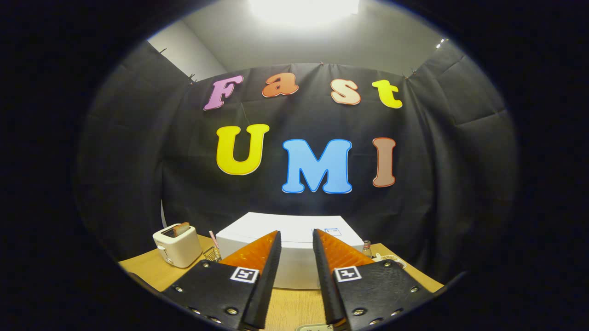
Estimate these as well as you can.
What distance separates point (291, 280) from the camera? 30.0 centimeters
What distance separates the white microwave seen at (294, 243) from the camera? 32.9 centimeters
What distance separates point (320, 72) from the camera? 76.9 centimeters
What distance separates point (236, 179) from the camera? 70.9 centimeters
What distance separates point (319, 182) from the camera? 68.6 centimeters
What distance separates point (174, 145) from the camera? 70.7 centimeters
